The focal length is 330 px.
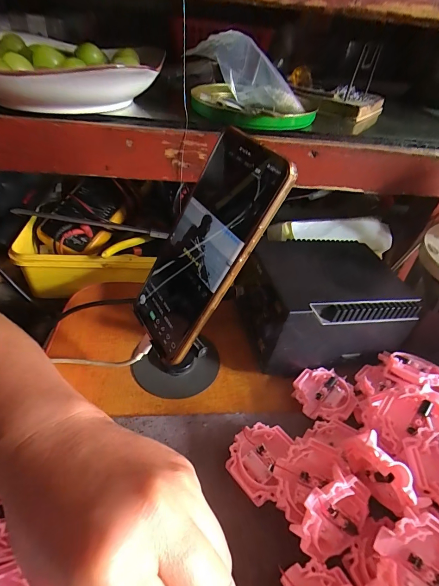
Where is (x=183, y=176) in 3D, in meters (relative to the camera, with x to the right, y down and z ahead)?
(-0.036, -0.117, 0.330)

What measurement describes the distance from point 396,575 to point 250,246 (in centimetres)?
19.3

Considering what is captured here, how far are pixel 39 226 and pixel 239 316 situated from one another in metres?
0.315

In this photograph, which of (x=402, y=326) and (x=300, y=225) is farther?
(x=300, y=225)

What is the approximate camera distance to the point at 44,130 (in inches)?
11.43

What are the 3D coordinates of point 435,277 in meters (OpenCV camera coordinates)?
(0.216, -0.016, 0.329)

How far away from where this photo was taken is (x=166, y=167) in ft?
1.042

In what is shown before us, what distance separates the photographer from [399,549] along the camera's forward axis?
181 millimetres

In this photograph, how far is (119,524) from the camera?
4.83 inches

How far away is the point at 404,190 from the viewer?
36.2 centimetres

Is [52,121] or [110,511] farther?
[52,121]

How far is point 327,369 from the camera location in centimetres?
31.3

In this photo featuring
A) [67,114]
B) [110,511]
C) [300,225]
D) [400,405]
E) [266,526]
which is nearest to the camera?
[110,511]

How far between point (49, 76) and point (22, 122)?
0.217 ft

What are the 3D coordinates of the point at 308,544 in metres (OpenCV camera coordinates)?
(0.052, 0.148, 0.193)

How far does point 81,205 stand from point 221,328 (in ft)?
0.908

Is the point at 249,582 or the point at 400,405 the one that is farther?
the point at 400,405

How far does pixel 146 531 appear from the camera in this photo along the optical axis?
0.407 ft

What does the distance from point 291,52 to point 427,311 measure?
567 mm

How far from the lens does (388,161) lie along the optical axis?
33.8 cm

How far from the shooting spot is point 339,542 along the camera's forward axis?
7.97 inches

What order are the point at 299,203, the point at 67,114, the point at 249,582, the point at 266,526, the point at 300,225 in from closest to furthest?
the point at 249,582 < the point at 266,526 < the point at 67,114 < the point at 300,225 < the point at 299,203

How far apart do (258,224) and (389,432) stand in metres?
0.180
